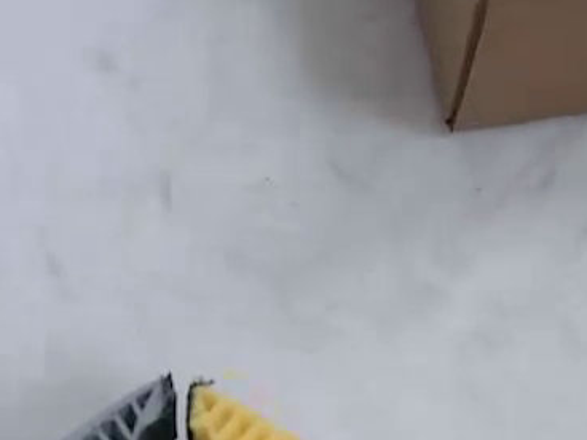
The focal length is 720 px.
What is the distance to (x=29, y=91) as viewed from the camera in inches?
8.18

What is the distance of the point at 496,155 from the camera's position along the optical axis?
18.8 cm

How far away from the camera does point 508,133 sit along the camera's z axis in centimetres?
19.0

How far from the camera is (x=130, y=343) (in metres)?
0.17

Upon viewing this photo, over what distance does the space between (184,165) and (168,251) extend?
0.03 m

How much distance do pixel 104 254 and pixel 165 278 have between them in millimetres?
18

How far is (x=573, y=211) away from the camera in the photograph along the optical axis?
180 millimetres

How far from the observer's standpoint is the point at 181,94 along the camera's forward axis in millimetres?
203

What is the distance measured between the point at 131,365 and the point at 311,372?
0.04 metres

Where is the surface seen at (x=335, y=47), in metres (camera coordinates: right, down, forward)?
(0.011, -0.048, 0.208)

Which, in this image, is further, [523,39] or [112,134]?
[112,134]

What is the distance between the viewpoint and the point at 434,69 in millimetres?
199

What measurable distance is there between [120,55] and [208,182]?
52mm

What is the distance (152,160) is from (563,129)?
0.10 meters

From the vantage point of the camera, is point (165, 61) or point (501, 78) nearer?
point (501, 78)

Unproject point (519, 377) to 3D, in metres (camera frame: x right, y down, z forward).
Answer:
(0.050, 0.035, 0.162)

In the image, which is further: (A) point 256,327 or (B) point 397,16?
(B) point 397,16

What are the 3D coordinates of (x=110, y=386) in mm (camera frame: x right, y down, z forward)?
(-43, 40, 166)

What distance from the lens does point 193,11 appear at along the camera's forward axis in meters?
0.22

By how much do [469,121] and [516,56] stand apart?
26 mm

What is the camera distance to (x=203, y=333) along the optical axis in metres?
0.17
